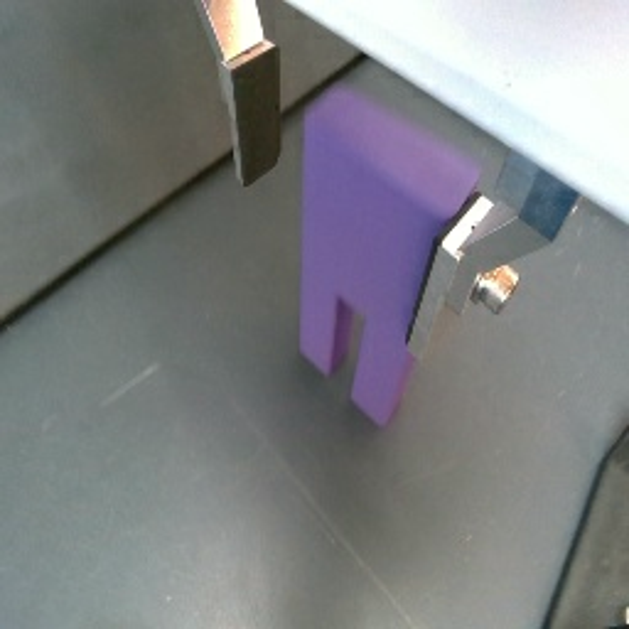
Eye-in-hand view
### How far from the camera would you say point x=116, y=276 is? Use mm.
Point x=116, y=276 sits about 219mm away.

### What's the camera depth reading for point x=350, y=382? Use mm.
It's roughly 192mm from the lens.

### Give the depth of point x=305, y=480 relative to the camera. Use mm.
That's 170mm.

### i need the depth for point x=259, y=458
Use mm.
The depth is 174mm.

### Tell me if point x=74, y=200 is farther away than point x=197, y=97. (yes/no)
no

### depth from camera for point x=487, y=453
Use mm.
Point x=487, y=453 sits about 178mm away.

